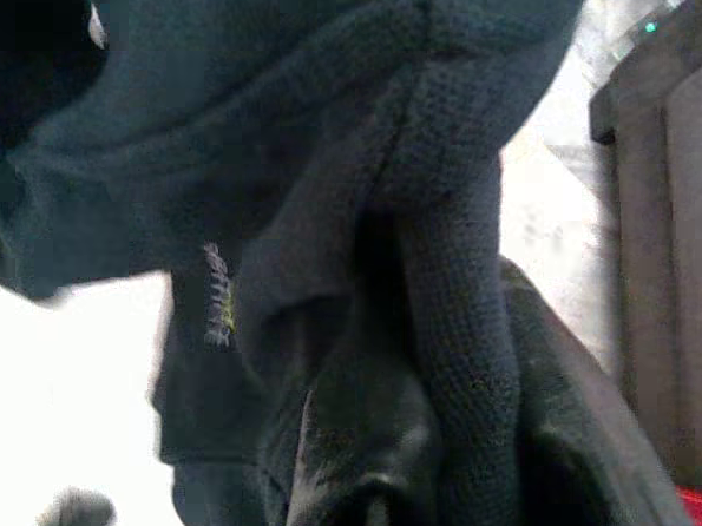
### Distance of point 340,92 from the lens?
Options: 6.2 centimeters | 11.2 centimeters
6.2 centimeters

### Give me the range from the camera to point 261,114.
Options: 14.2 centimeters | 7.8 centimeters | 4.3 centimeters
7.8 centimeters

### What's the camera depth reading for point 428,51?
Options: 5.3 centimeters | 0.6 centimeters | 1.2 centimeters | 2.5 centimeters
5.3 centimeters

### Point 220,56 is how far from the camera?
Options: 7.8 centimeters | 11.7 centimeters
7.8 centimeters

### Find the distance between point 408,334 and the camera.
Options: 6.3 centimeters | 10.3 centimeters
6.3 centimeters

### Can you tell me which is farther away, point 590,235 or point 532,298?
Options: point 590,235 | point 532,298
point 590,235

